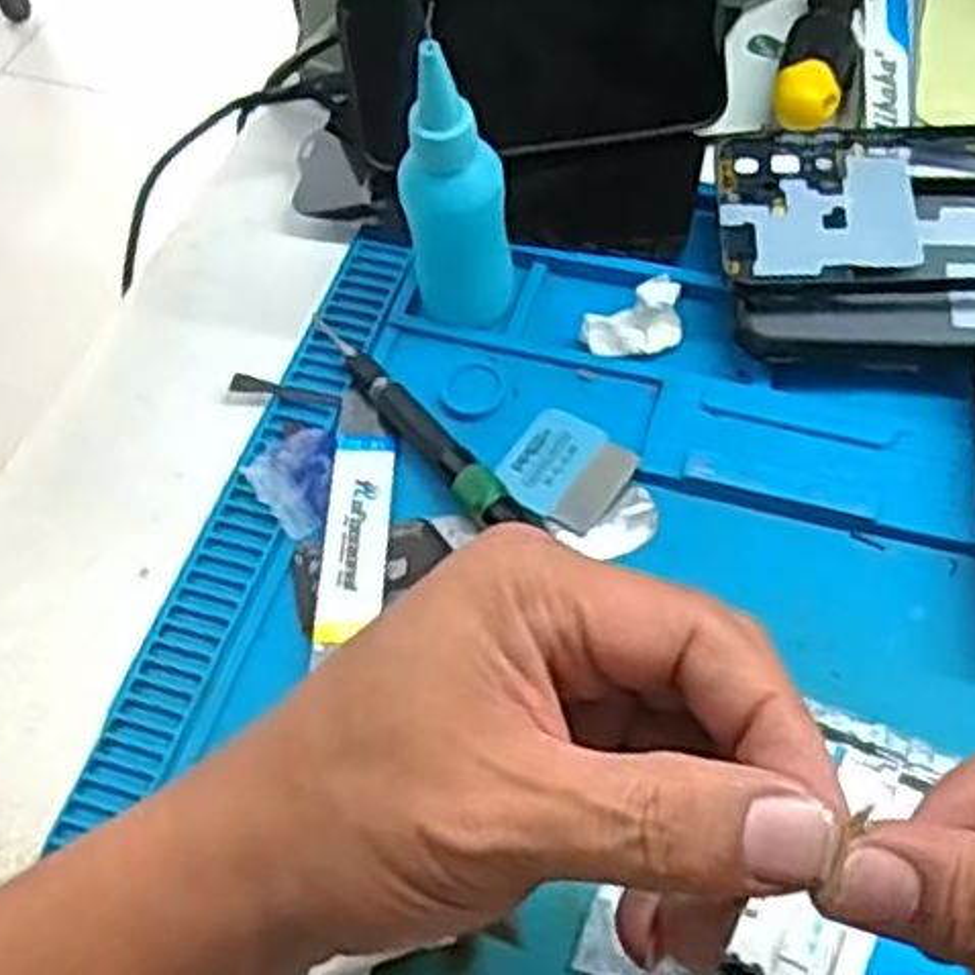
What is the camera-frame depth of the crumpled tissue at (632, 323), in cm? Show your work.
Opposite edges: (579, 330), (683, 330)
Actual size across the view ~ 3.8 cm
Apparent size = 683 - 579 = 104 px
Focal length ~ 1280 px
Distance = focal length * actual size / apparent size = 1280 * 3.8 / 104 = 46.8 cm
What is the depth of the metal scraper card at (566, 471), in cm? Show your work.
Opposite edges: (519, 437), (615, 505)
Actual size across the view ~ 4.0 cm
Apparent size = sqrt((615 - 519)**2 + (505 - 437)**2) = 118 px
Distance = focal length * actual size / apparent size = 1280 * 4.0 / 118 = 43.4 cm
